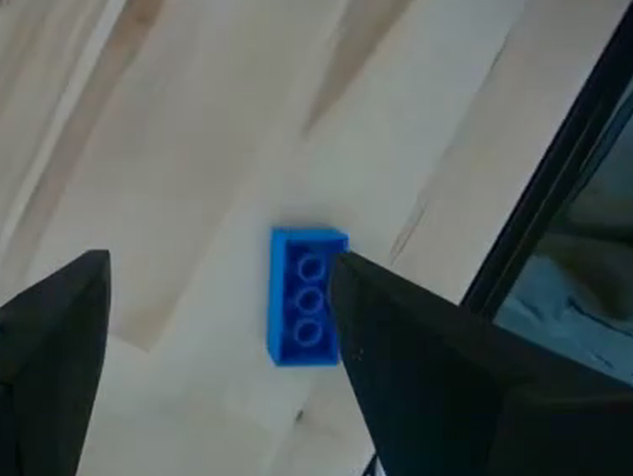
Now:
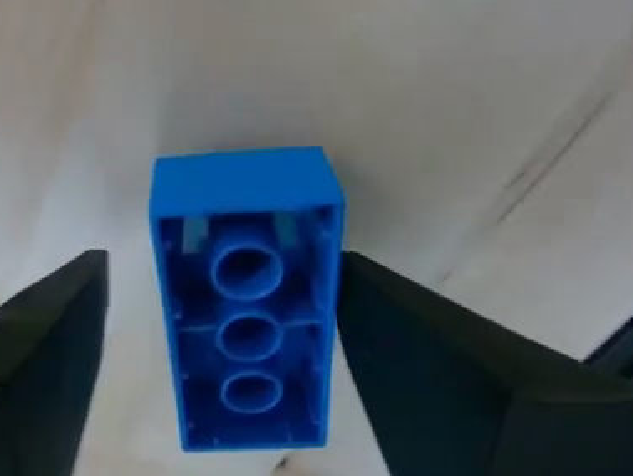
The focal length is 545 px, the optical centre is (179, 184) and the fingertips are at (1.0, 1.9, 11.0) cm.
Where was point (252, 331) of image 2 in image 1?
[310, 298]
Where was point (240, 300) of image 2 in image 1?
[308, 281]
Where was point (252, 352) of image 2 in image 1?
[310, 308]
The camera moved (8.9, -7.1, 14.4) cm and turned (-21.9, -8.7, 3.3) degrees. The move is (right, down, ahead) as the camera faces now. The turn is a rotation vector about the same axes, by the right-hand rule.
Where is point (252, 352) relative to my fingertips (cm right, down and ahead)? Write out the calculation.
In image 1: (310, 308)
Lens distortion: small
Corrected for the turn = (310, 308) rotated by (21.9, 8.7, -3.3) degrees = (402, 87)
Disparity in y = 87 − 352 = -265 px
Pixels from centre = 87 − 184 = -97 px
Depth = (focal length × move down − pixels from centre × move ahead) ÷ disparity = (545 × (-7.1) − (-97) × 14.4) ÷ (-265) = (-3869.5 − (-1396.8)) ÷ (-265) = -2472.7 ÷ (-265) = 9.3 cm
Right of the camera = (x − centre x) × depth ÷ focal length = (252 − 179) × 9.3 ÷ 545 = 1.2 cm
Down from the camera = (y − centre y) × depth ÷ focal length = (352 − 184) × 9.3 ÷ 545 = 2.9 cm
From the fingertips = (right, down, depth) − fingertips = (1.2, 2.9, 9.3) − (1.0, 1.9, 11.0) = (0.2, 1.0, -1.7) cm
Between the fingers? yes
